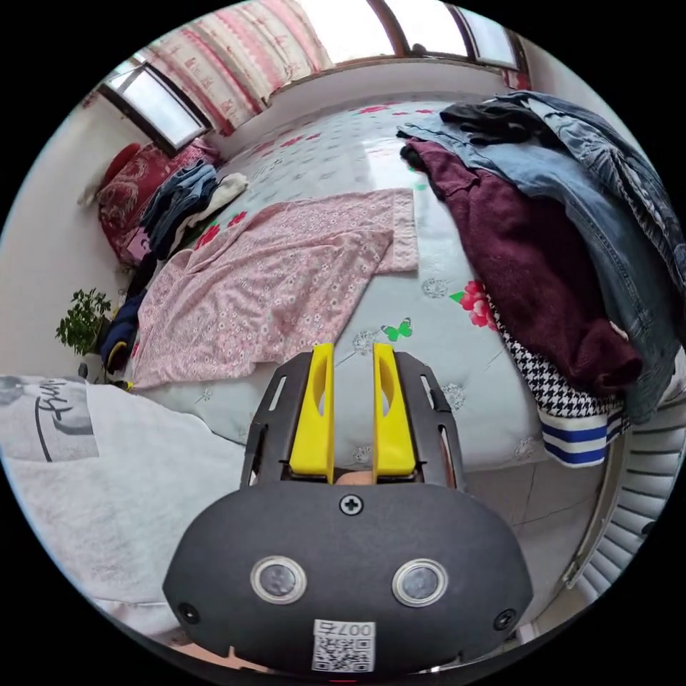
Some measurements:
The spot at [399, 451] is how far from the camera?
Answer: about 6.2 cm
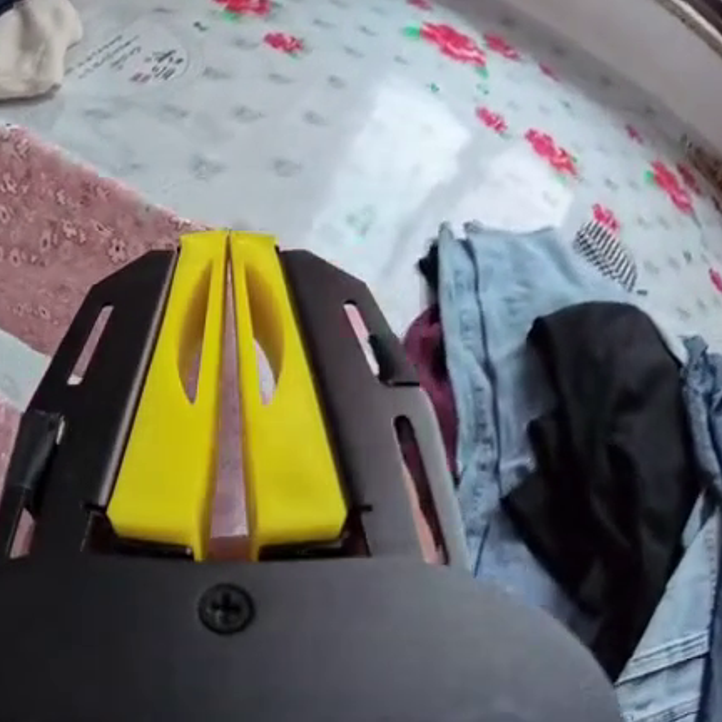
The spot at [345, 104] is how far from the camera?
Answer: about 74.4 cm
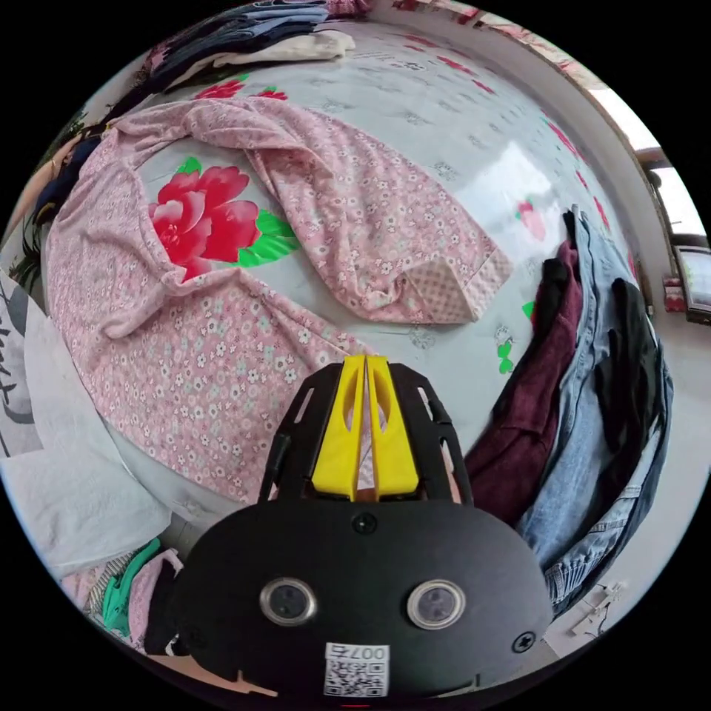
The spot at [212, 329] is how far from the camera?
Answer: about 17.4 cm
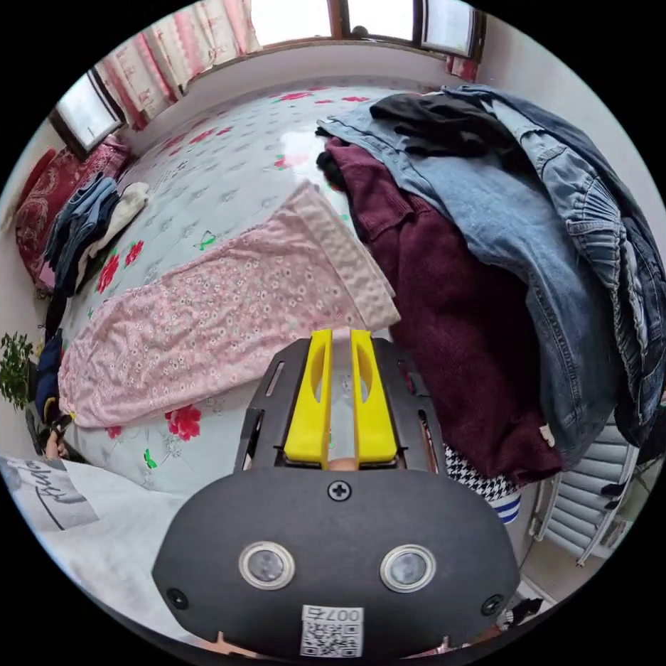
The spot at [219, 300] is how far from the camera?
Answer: about 26.0 cm
